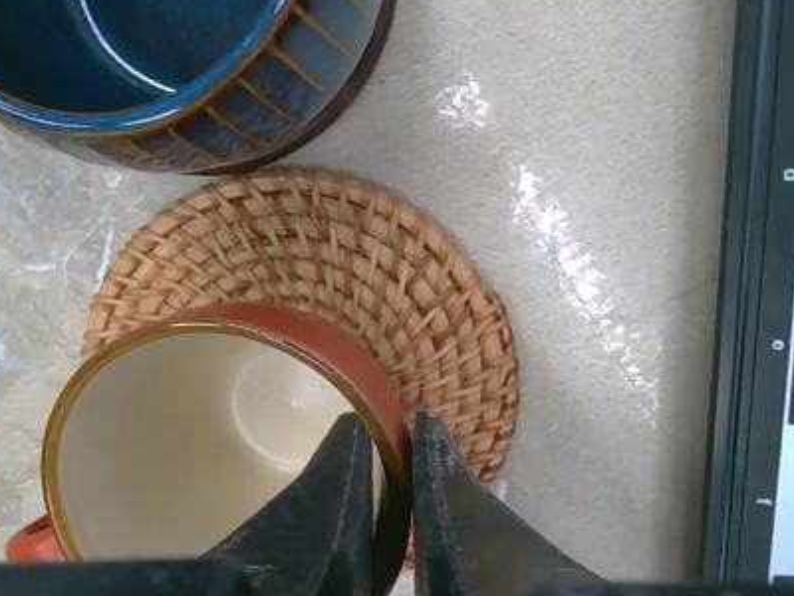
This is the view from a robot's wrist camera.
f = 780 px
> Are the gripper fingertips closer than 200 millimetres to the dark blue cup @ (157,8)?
yes
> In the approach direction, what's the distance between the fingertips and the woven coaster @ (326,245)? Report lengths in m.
0.051
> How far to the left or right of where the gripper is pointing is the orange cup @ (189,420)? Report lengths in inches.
left: 1.6
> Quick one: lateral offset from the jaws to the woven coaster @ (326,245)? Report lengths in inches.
left: 0.6
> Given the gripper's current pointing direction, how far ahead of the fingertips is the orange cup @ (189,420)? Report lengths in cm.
0.7
